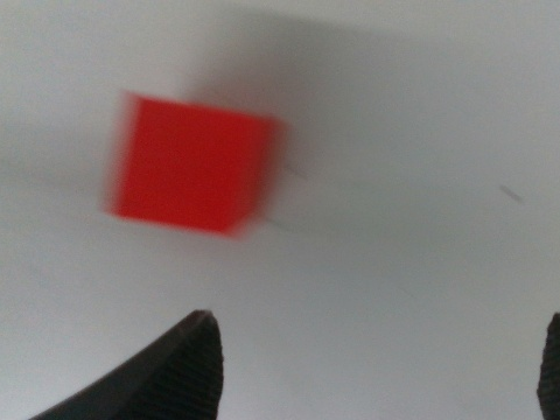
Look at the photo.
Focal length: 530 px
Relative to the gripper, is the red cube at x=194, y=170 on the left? yes
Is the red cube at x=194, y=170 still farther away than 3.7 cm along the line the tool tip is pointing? yes
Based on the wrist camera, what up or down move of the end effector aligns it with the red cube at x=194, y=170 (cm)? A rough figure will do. 2 cm up
